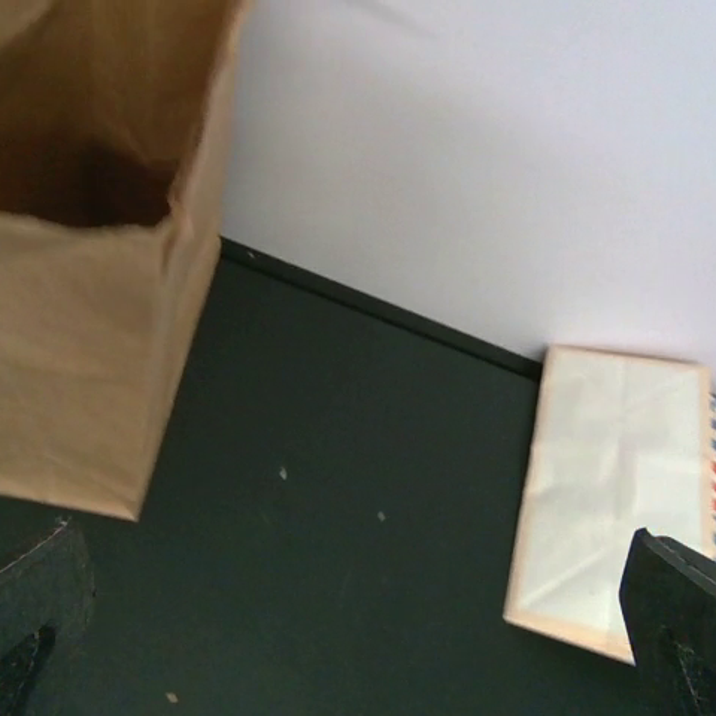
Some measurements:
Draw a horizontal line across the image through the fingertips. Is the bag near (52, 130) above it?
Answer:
Yes.
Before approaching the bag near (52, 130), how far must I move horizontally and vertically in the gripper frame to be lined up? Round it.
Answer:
The sideways and vertical offset from the gripper's axis to the bag near (52, 130) is 20 cm left and 5 cm up.
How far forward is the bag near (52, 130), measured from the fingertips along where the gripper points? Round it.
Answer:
Measured along the approach axis, the fingertips are short of the bag near (52, 130) by 33 cm.
